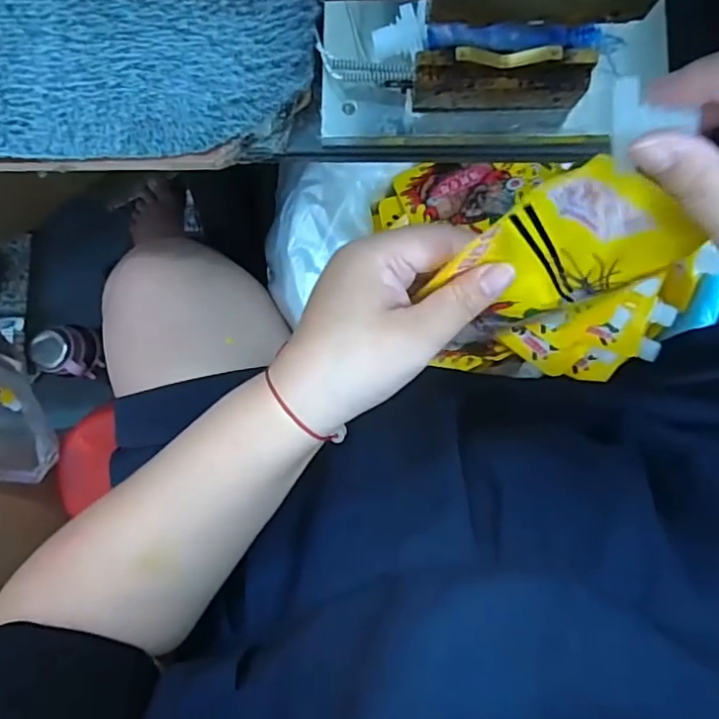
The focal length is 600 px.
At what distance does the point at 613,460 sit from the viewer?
16.87 inches

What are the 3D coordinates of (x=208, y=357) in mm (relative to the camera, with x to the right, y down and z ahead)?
(-127, -3, 490)

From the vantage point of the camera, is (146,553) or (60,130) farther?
(60,130)

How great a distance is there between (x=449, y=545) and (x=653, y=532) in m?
0.12

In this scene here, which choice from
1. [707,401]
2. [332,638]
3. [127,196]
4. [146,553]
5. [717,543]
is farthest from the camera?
[127,196]

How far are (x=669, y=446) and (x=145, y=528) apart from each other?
35.3 cm

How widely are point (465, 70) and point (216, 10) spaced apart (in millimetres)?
175

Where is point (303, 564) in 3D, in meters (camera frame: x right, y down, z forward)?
(-0.034, 0.116, 0.353)

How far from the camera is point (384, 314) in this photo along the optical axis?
0.942ft

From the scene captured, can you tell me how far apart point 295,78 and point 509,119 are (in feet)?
0.46

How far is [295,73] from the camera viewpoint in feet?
1.20

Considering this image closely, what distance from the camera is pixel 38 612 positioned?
32.3 centimetres

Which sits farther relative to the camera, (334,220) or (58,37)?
(334,220)

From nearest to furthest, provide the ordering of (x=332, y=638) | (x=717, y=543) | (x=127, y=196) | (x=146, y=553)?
(x=332, y=638) → (x=146, y=553) → (x=717, y=543) → (x=127, y=196)

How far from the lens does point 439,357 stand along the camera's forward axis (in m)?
0.58

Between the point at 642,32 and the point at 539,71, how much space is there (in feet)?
0.32

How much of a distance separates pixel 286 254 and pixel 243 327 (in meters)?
0.08

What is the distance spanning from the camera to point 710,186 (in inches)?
9.00

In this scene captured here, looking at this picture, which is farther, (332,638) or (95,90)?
(95,90)

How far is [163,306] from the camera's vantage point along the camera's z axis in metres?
0.49

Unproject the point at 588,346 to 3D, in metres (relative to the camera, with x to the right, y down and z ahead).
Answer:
(0.194, -0.014, 0.525)

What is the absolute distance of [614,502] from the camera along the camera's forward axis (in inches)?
15.14

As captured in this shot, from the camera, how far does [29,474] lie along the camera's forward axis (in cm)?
71.4
